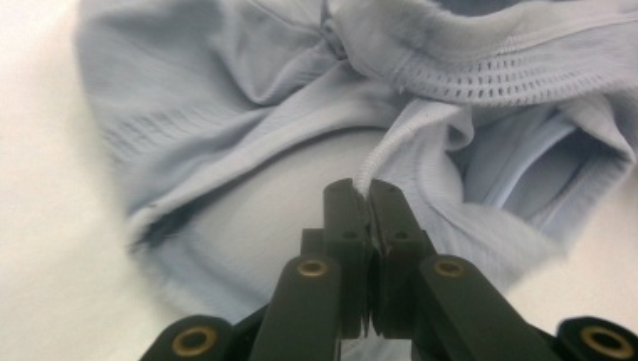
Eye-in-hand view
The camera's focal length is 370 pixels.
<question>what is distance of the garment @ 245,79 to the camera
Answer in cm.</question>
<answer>16.8 centimetres</answer>
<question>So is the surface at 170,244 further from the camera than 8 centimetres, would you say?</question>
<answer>yep</answer>
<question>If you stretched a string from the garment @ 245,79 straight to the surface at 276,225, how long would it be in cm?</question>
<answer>6.8 centimetres</answer>
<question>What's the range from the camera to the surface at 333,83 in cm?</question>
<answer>17.8 centimetres</answer>
